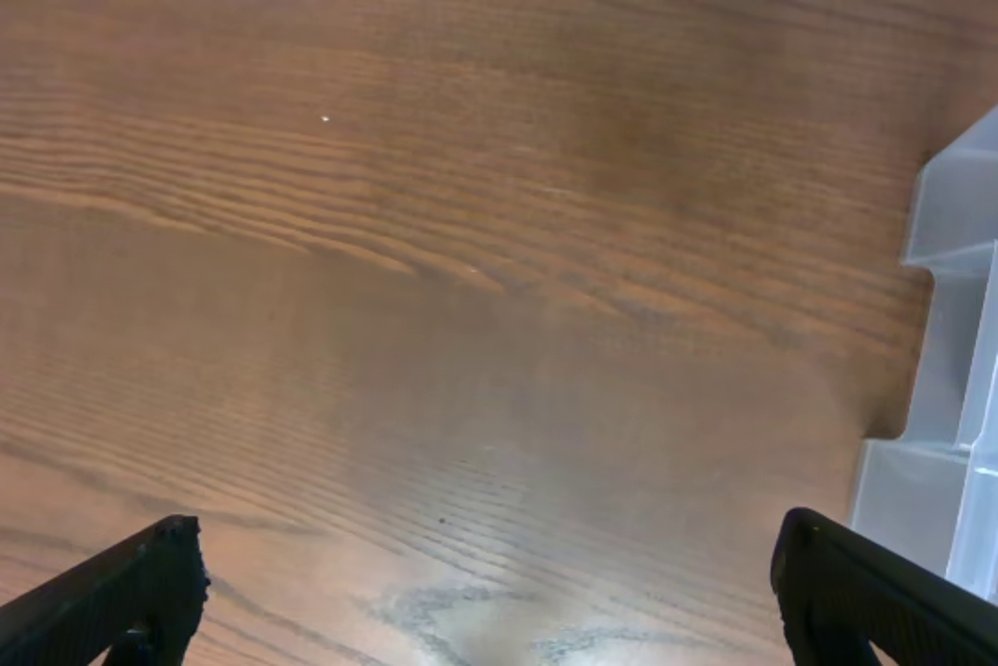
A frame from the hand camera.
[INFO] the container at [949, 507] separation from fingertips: 0.239 meters
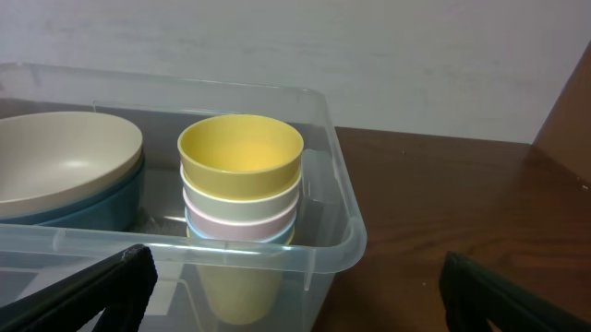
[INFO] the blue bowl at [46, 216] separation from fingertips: 0.231 meters
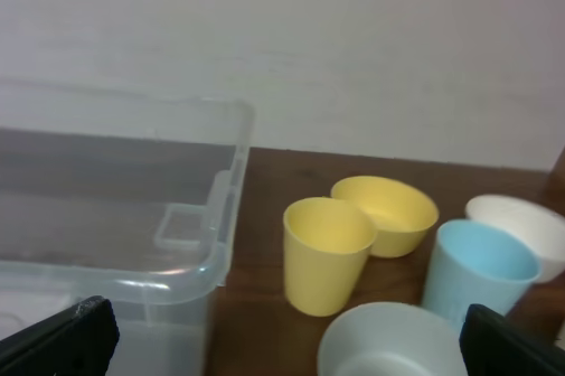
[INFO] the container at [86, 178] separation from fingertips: 0.374 meters
